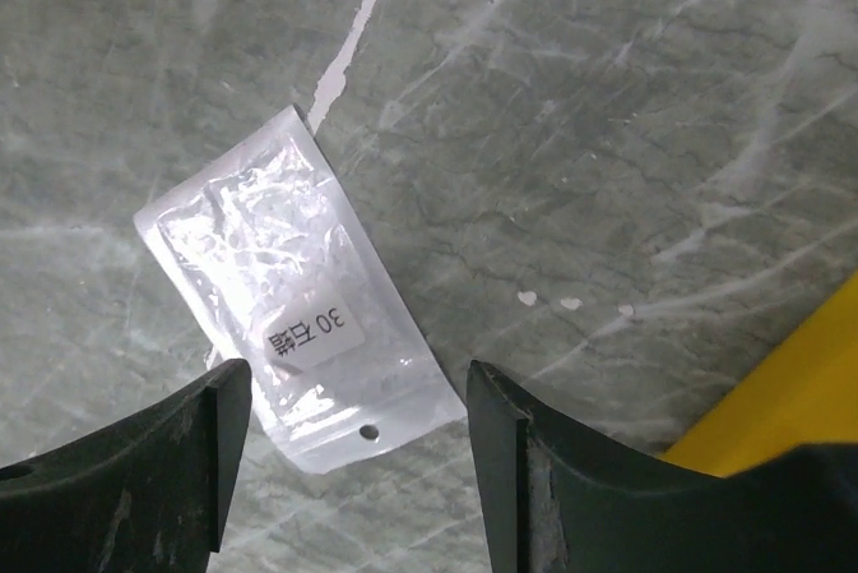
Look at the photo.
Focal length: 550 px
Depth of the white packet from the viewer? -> 6.4 inches.
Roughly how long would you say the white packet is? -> 3.8 inches.
